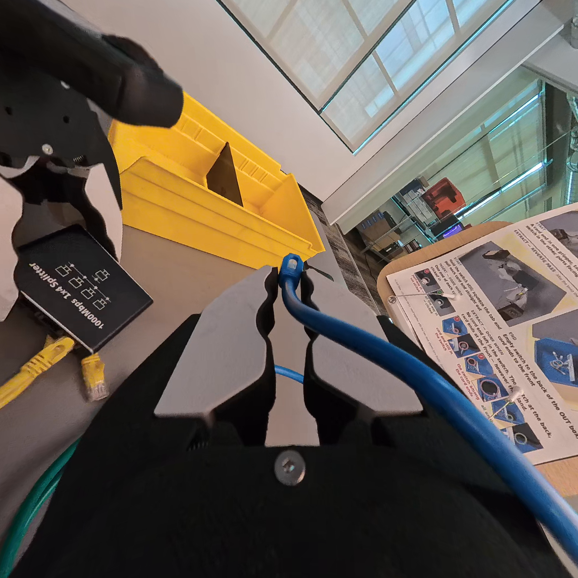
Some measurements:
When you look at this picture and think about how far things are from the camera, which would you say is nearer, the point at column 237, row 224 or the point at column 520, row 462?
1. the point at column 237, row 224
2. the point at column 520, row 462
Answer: 2.
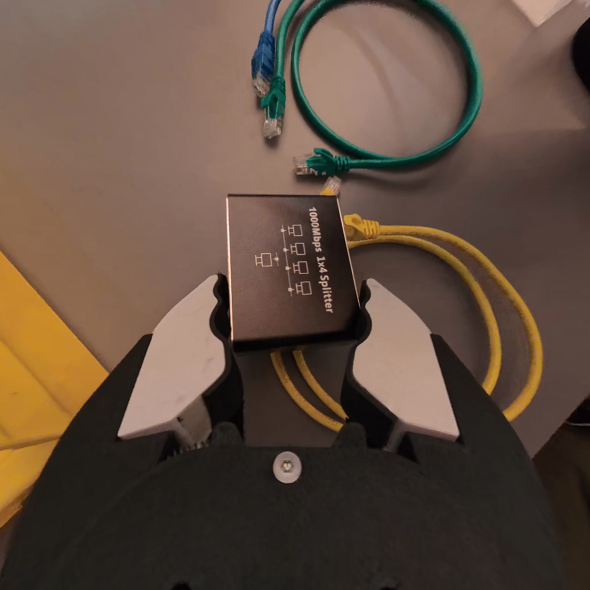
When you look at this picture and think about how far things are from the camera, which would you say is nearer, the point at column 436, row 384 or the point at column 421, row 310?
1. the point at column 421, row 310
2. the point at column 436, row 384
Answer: 2.
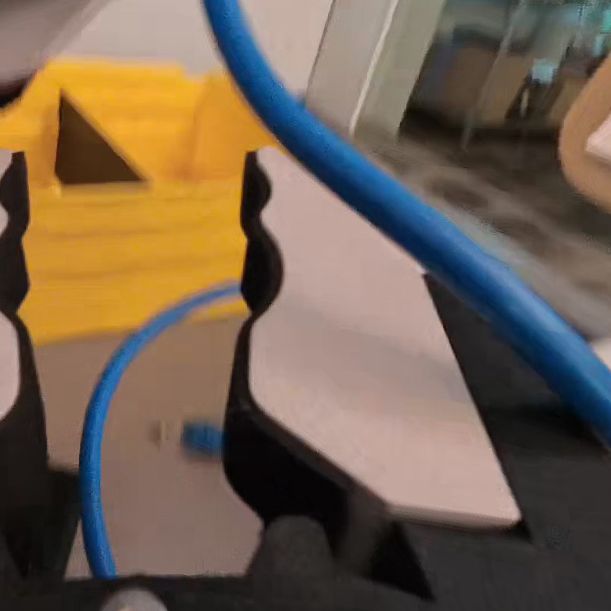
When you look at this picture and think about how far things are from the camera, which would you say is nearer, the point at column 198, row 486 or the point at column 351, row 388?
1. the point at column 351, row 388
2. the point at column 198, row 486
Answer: 1.
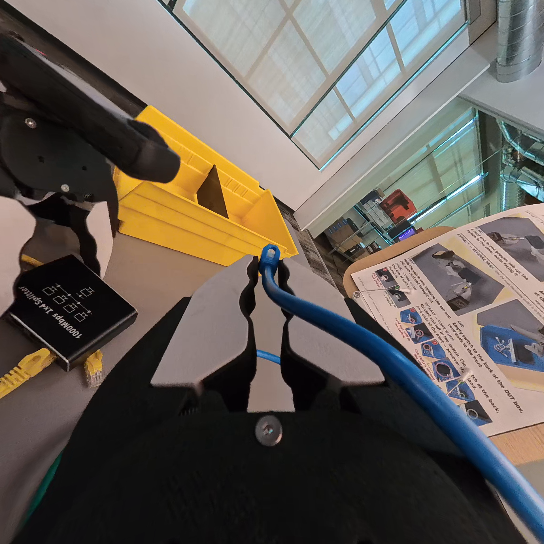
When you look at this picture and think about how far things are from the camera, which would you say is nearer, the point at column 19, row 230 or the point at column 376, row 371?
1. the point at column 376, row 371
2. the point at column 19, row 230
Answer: 1.
